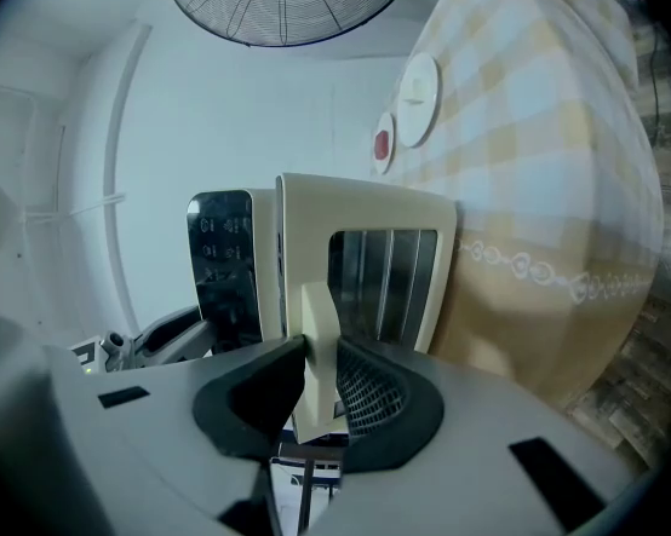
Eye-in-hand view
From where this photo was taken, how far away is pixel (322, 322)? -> 0.103 m.
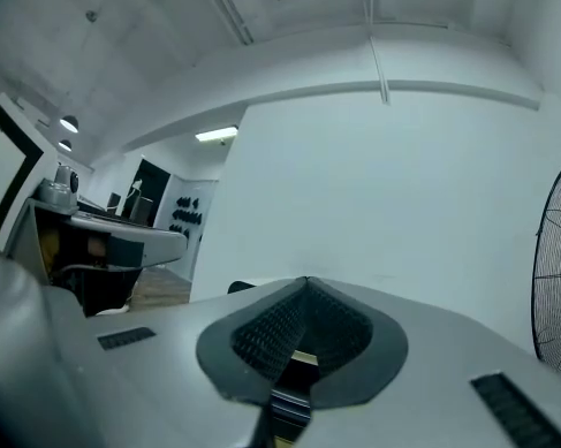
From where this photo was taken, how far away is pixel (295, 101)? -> 1.000 m.
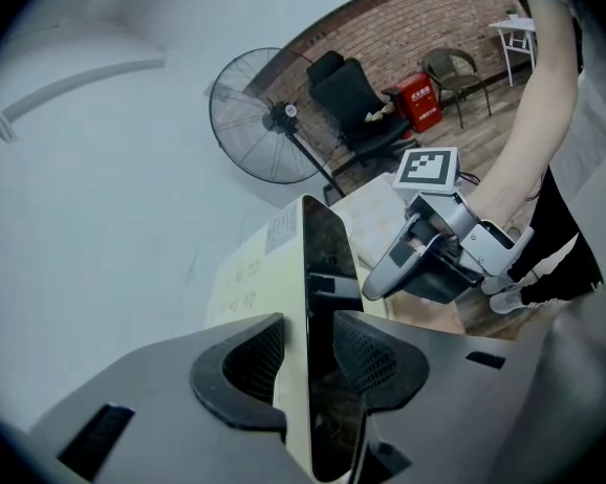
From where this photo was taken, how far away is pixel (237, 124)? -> 0.642 m.
